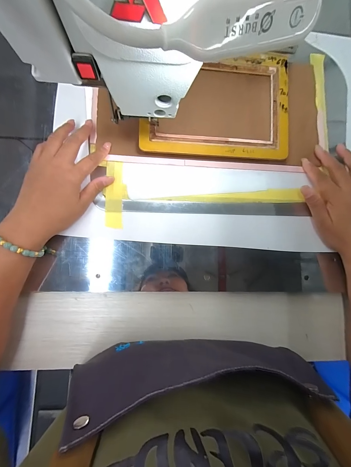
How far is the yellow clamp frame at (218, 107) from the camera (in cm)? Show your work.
Endpoints: (139, 120), (289, 119)
Physical size ≈ 23.0 cm
Apparent size = √((289 − 139)² + (120 − 119)²) = 150 px
Focal length ≈ 210 px
Depth = focal length × physical size ÷ apparent size = 210 × 23.0 ÷ 150 = 32.2 cm
